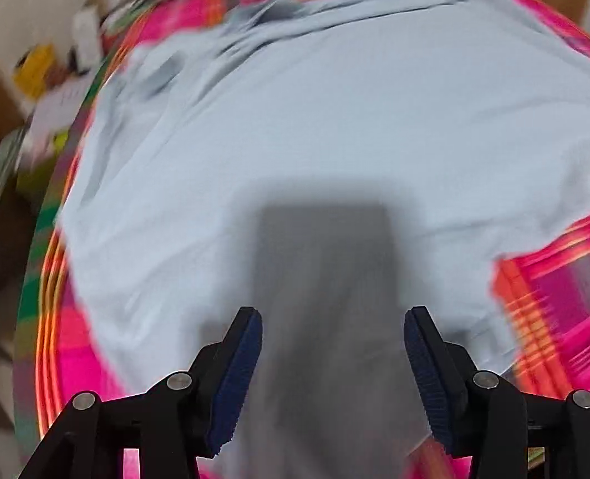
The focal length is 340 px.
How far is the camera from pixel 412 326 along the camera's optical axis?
0.344ft

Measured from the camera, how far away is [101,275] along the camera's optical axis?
0.690ft

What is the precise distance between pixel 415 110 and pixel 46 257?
1.090 feet

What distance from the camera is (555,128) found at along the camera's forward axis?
0.225m

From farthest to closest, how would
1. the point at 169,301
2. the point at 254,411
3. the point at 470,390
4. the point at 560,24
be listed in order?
the point at 560,24 → the point at 169,301 → the point at 254,411 → the point at 470,390

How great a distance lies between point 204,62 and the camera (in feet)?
1.029

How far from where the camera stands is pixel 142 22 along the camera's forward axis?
19.58 inches

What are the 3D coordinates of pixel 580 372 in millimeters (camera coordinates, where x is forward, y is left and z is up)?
(135, -162, -82)

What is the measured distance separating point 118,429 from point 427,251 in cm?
17.8

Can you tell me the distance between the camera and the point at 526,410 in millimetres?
59

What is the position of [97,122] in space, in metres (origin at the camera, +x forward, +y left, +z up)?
(0.287, 0.202, 0.112)

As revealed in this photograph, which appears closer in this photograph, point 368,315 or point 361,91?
point 368,315

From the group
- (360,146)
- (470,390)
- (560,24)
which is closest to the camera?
(470,390)

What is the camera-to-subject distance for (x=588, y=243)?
17.4cm

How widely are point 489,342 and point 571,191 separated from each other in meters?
0.144

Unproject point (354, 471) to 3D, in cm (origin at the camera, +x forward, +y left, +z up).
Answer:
(13.5, -2.5, -11.2)

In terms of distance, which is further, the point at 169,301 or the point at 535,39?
the point at 535,39

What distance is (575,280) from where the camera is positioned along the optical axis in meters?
0.164

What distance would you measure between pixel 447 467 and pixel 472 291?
0.328 ft

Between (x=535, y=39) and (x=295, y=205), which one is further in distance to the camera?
(x=535, y=39)

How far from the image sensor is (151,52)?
0.309 meters

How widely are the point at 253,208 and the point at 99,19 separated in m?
1.226

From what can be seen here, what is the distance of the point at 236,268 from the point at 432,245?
0.118 metres
